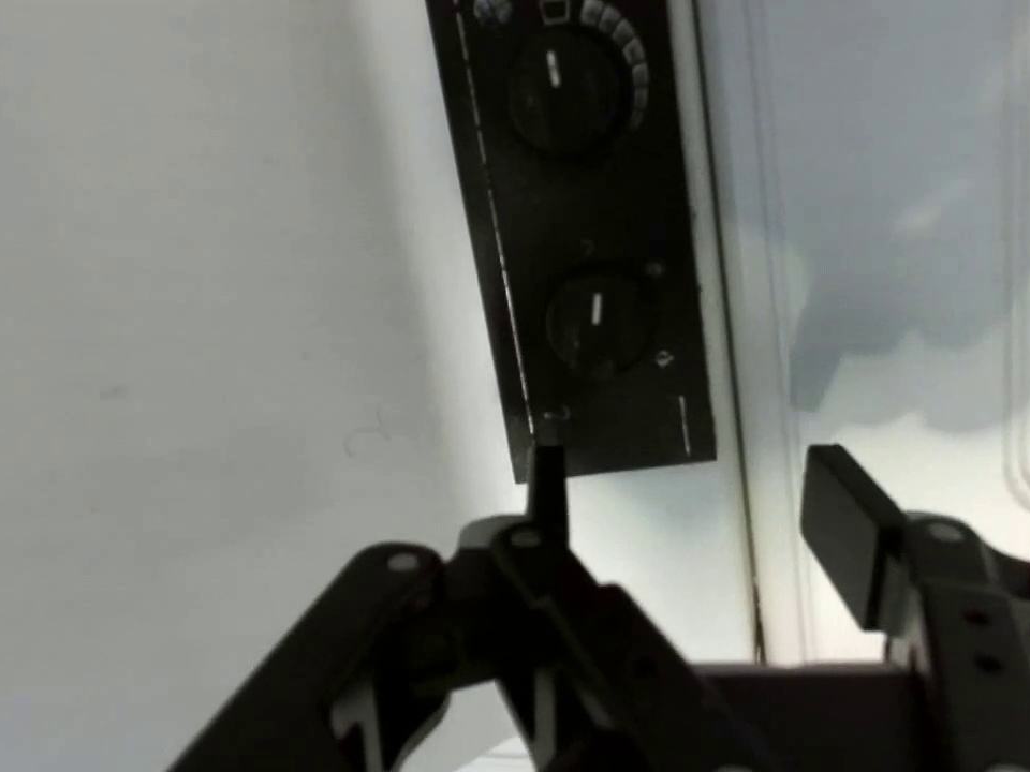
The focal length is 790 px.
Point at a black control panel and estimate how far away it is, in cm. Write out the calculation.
Position in the image: (611, 204)
Opposite edges: (472, 241), (689, 218)
Size in the image = √((689 - 472)² + (241 - 218)²) = 218 px
Real size ≈ 4.9 cm
Depth = focal length · real size / size in the image = 790 · 4.9 / 218 = 17.8 cm
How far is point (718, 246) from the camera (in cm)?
18.2
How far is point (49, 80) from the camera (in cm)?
11.6
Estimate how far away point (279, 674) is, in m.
0.09
